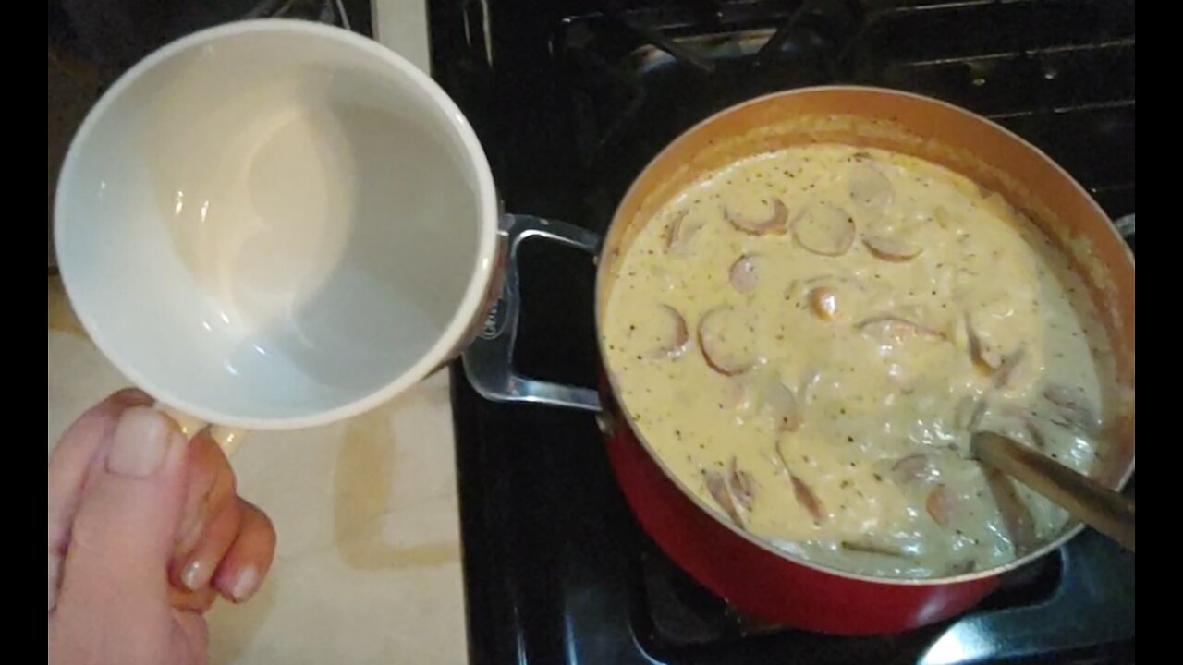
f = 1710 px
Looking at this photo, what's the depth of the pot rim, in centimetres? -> around 73.1 cm
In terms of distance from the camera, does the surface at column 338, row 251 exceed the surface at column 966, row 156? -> no
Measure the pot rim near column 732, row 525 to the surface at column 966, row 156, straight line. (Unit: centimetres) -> around 27.8 cm
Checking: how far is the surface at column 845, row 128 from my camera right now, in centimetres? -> around 90.2 cm
